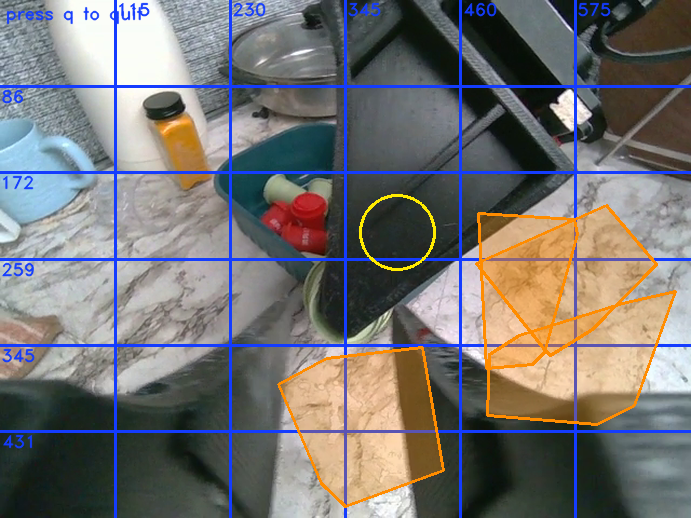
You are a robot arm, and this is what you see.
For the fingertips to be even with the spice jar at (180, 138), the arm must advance 0.328 m.
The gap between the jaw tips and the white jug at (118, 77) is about 0.445 m.
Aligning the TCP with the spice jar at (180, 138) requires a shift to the left.
